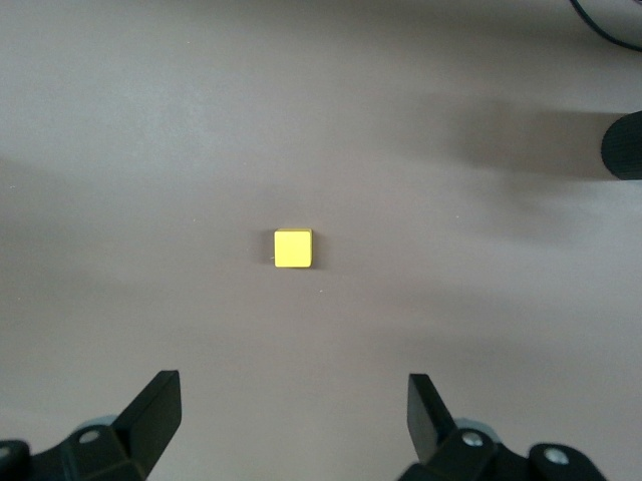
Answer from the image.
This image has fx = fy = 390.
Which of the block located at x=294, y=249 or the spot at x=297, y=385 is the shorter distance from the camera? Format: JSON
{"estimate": "block located at x=294, y=249"}
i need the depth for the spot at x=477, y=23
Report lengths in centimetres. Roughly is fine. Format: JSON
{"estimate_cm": 54}
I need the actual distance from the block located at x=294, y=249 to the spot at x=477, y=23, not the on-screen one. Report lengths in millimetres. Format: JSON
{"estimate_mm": 410}
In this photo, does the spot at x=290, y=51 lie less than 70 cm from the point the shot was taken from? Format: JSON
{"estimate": true}
